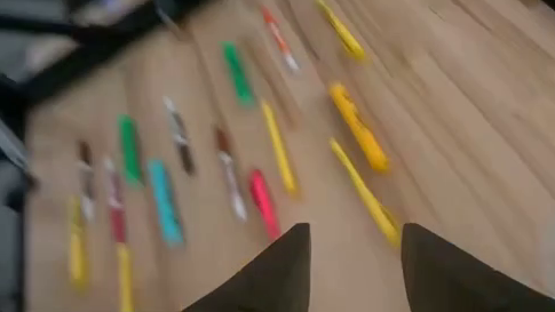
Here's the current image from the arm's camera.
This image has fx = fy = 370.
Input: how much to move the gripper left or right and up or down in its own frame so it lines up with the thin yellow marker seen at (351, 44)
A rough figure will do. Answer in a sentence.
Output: The alignment correction needed for the thin yellow marker seen at (351, 44) in gripper coordinates is 1 inch right and 2 inches up.
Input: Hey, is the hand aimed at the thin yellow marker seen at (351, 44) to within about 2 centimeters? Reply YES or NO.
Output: NO
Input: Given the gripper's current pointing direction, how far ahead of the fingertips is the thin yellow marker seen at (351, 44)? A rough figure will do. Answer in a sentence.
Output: The forward offset of the thin yellow marker seen at (351, 44) from the gripper's fingertips along the gripper's pointing direction is 16 inches.
